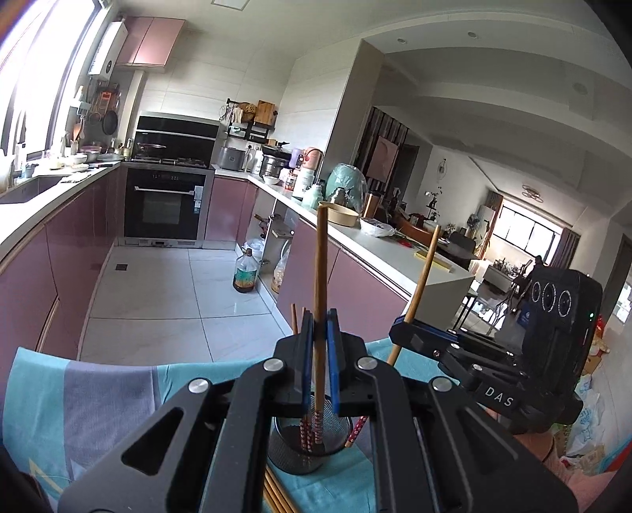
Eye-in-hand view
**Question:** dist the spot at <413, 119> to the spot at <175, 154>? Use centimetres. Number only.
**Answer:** 347.5

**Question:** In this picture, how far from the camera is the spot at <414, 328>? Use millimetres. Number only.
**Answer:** 164

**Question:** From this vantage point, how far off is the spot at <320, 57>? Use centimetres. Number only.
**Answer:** 178.9

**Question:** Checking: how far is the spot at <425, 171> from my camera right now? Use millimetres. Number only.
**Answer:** 4250

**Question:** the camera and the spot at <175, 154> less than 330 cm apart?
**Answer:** Yep.

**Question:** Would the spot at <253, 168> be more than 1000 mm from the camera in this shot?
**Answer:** Yep.

